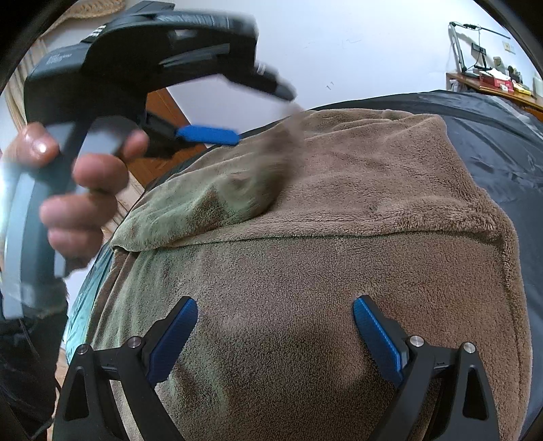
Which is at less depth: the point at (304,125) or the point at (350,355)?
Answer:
the point at (350,355)
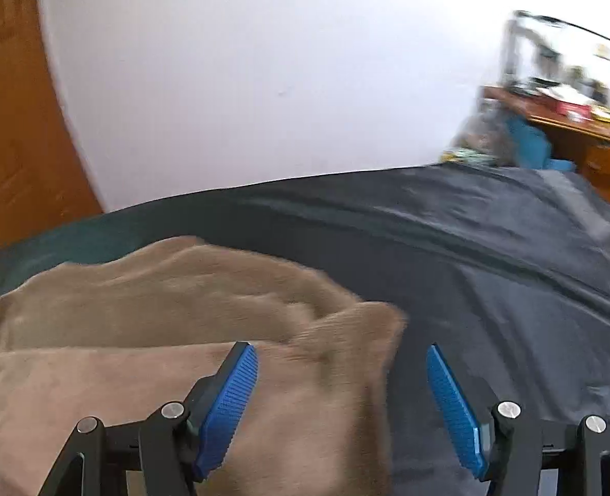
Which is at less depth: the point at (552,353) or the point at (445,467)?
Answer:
the point at (445,467)
